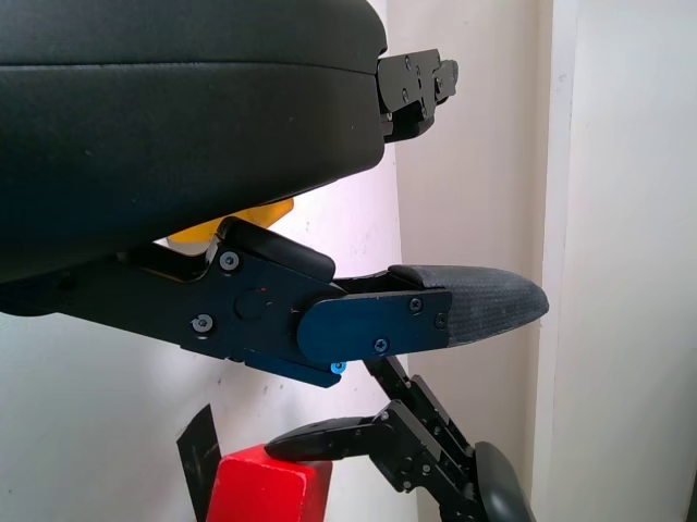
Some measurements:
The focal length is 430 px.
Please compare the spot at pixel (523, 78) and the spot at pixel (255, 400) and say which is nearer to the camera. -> spot at pixel (255, 400)
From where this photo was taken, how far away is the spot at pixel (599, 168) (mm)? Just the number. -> 550
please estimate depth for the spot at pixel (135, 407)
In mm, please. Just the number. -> 179
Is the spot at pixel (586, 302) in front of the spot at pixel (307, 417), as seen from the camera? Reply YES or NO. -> NO.
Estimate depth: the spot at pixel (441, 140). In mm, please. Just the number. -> 585
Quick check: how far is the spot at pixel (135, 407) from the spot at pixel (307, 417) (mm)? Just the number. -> 183
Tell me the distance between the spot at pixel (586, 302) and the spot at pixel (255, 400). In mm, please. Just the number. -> 529
